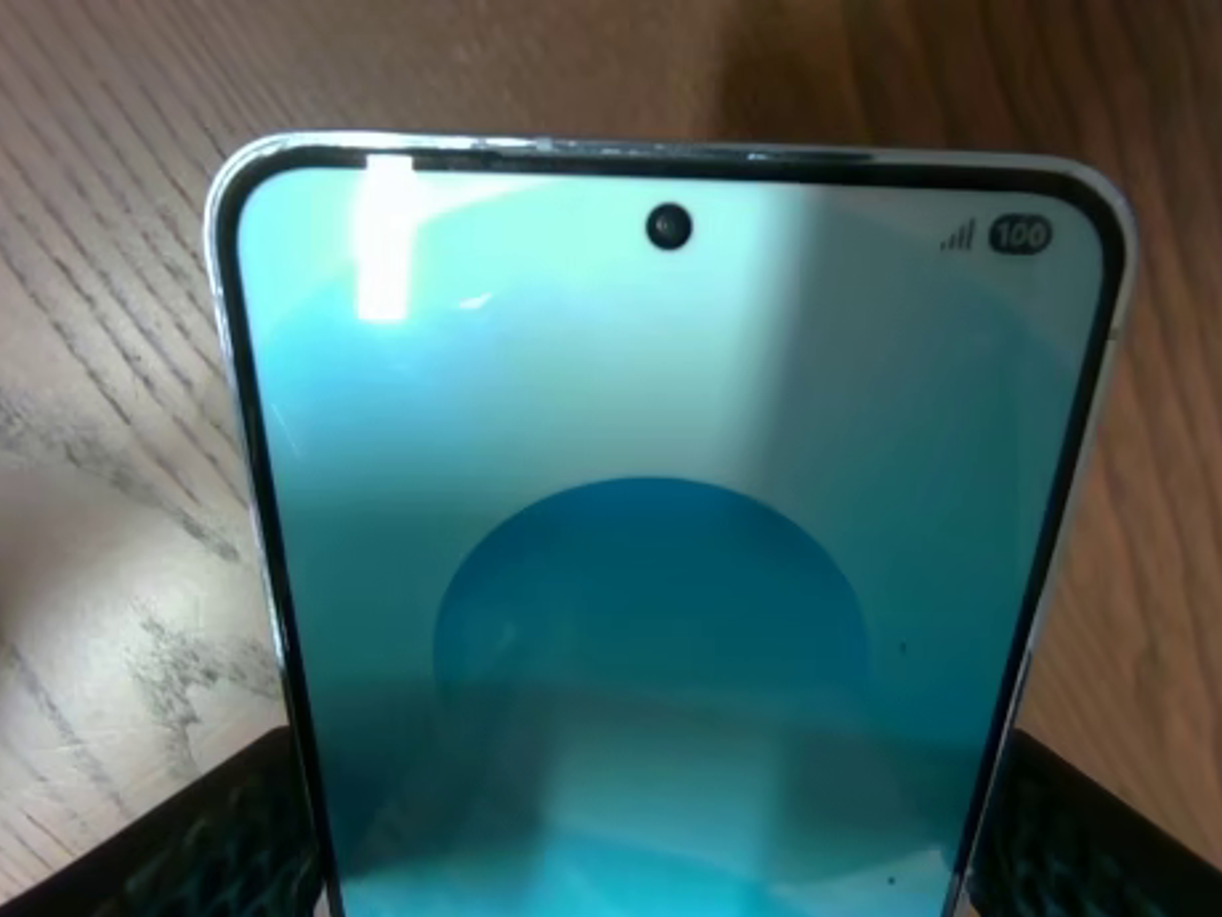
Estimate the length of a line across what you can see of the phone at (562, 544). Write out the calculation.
Real size ≈ 7.0 cm
Edges: (264, 544), (1058, 544)
Apparent size = 1058 − 264 = 794 px
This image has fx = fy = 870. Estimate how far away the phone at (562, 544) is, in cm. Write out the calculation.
Distance = focal length × real size ÷ apparent size = 870 × 7.0 ÷ 794 = 7.7 cm
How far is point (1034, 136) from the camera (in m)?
0.208
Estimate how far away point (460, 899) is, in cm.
9.3
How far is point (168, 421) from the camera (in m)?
0.205
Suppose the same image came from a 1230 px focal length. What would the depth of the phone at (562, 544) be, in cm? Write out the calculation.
Distance = focal length × real size ÷ apparent size = 1230 × 7.0 ÷ 794 = 10.8 cm
